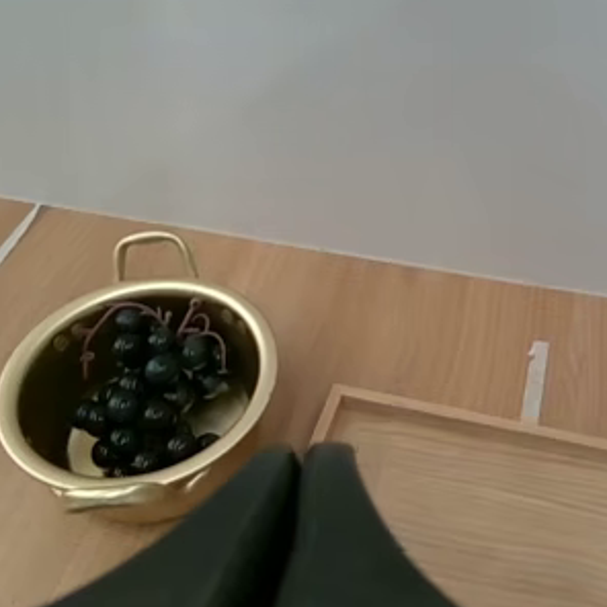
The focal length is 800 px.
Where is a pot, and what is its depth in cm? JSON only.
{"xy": [46, 378], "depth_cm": 50.0}
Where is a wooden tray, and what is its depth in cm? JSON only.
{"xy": [601, 552], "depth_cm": 45.6}
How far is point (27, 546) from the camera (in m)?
0.47
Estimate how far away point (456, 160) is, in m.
0.57
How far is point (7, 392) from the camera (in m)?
0.47
